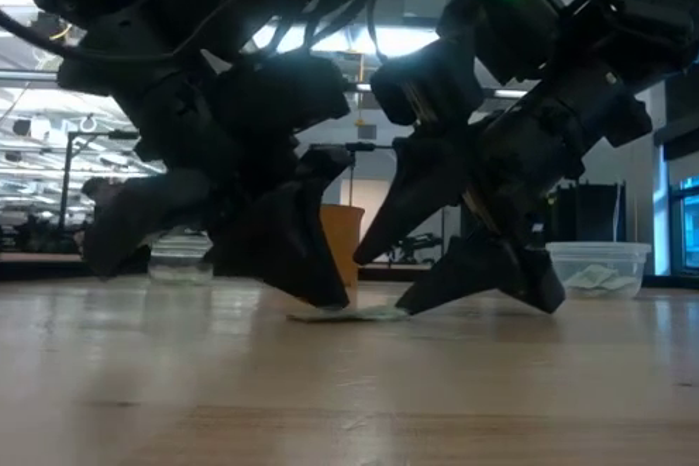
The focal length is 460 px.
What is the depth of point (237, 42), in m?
0.267
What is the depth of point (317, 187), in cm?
28.0
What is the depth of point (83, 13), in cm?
27.2
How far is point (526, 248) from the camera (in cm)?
30.9
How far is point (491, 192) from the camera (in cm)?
27.4
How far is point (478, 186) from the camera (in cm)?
28.5
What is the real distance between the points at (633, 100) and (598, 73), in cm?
3.6
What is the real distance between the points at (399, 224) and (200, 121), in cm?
12.0
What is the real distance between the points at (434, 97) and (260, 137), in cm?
9.9
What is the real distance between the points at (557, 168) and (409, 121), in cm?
9.5
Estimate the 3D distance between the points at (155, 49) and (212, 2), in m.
0.042
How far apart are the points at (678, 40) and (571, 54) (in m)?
0.064
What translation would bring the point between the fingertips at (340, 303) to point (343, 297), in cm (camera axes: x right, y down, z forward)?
0.2, -0.4, -0.3
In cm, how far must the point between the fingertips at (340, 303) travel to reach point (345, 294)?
0.6
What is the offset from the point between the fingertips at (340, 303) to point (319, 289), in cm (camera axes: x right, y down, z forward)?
-1.1, -1.0, -0.8
